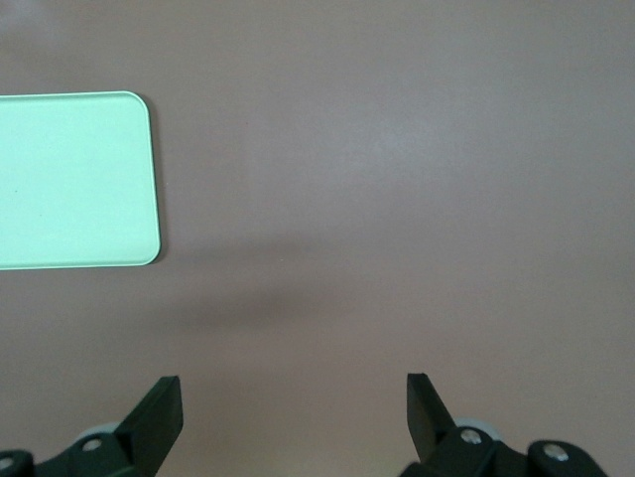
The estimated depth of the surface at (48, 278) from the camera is 24.4 inches.
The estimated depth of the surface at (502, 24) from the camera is 21.8 inches.
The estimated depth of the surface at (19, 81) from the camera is 22.8 inches.
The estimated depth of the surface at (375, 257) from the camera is 23.8 inches.
